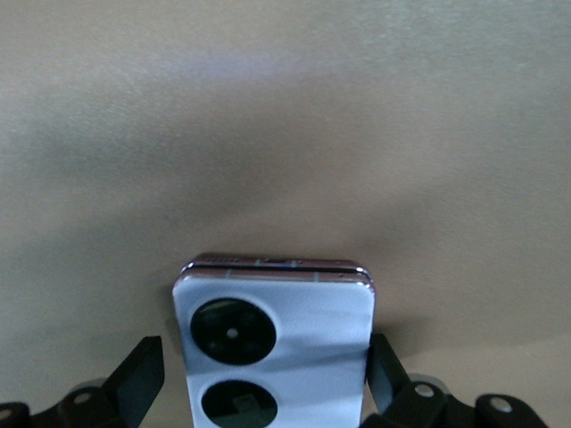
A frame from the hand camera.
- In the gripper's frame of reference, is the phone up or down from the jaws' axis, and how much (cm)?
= 2.2 up
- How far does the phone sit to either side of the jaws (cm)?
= 0.7 right
